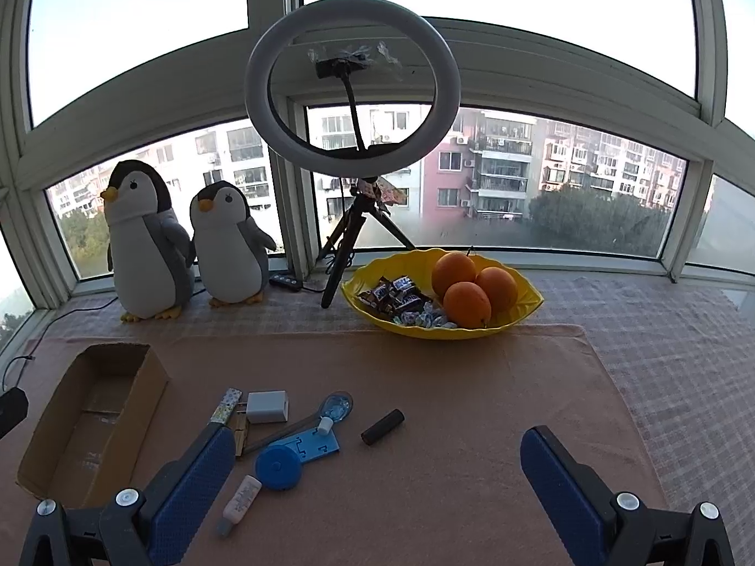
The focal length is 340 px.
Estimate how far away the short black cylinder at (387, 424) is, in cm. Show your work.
Physical size: about 5.5 cm
Opposite edges: (363, 442), (402, 413)
Size in the image = sqrt((402 - 363)^2 + (442 - 413)^2) = 49 px
Distance from the camera = focal length * physical size / size in the image = 340 * 5.5 / 49 = 38.2 cm
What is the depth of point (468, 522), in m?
0.28
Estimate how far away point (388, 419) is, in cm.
37.0
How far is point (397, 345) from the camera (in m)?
0.48
